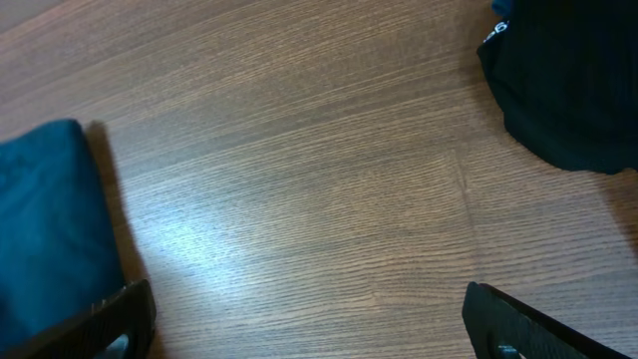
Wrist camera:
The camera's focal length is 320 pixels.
The separation between the fingertips and the black garment seen at 559,60 measures 21.5 centimeters.
The distance from the fingertips to the blue garment seen at 61,270 is 31.7 centimeters.
